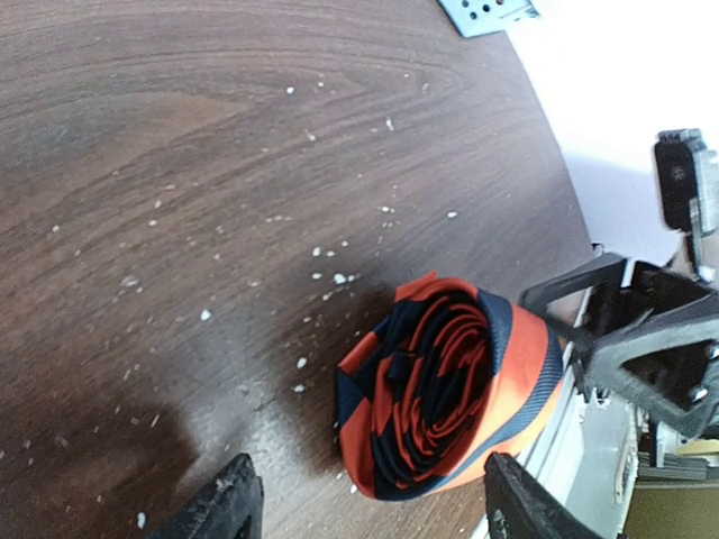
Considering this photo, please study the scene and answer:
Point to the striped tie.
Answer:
[449,393]

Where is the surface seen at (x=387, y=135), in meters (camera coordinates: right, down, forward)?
(0.009, -0.081, 0.201)

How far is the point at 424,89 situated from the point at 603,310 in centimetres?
18.8

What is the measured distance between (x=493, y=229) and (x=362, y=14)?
7.11 inches

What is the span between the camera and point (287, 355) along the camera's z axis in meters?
0.137

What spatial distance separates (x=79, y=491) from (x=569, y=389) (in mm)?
394

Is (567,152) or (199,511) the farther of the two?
(567,152)

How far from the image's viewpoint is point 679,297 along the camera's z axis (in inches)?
5.90

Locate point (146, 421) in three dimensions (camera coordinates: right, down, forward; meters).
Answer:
(-0.069, 0.044, 0.097)

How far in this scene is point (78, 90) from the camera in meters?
0.092

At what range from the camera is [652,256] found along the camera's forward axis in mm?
493

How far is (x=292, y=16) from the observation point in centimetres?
16.6

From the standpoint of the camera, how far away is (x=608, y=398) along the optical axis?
44.6 cm

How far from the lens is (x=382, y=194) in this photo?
19.0cm

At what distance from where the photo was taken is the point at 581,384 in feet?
1.175

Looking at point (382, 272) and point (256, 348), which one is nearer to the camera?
point (256, 348)

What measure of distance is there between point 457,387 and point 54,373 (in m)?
0.139

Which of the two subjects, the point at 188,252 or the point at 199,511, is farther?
the point at 188,252
